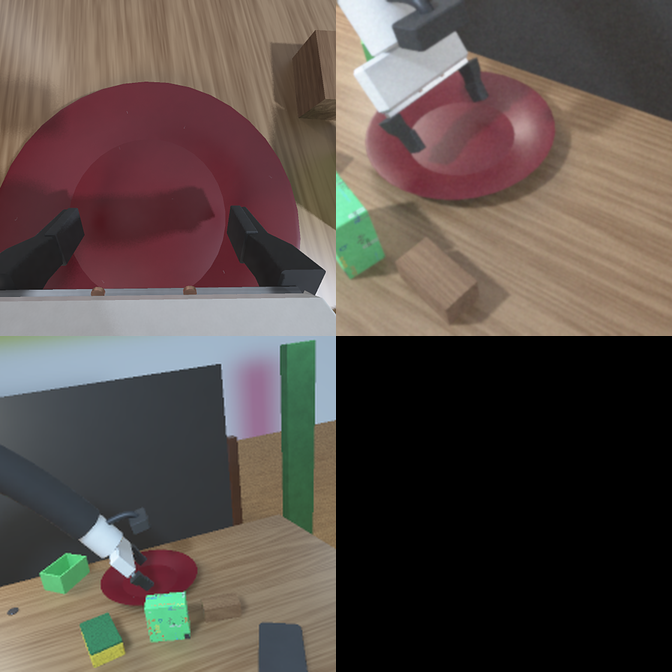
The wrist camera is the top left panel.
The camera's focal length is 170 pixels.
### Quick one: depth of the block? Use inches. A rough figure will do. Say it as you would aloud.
Six inches.

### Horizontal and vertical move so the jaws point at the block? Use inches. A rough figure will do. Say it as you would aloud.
Five inches right and four inches up.

